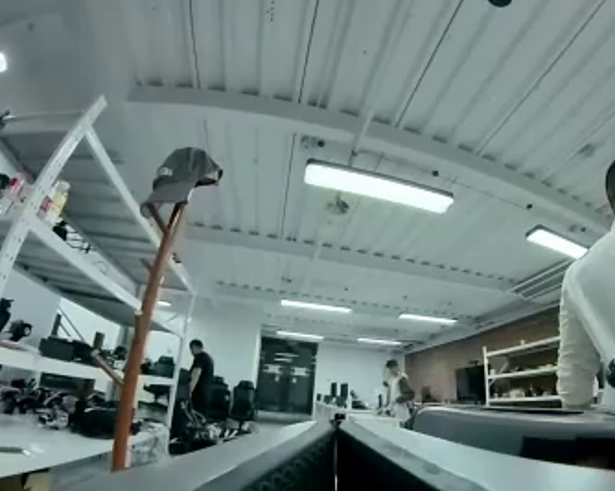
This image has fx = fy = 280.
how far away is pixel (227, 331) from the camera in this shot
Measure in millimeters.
It's roughly 5336 millimeters from the lens.
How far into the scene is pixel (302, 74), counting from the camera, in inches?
68.7 inches, roughly.
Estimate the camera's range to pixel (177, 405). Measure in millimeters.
Estimated at 2309 millimeters.
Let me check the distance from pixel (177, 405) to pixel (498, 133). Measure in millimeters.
I'd say 3678 millimeters.
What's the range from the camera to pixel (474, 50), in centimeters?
It's 138.3 centimeters away.
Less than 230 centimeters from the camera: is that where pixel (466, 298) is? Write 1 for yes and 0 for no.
0
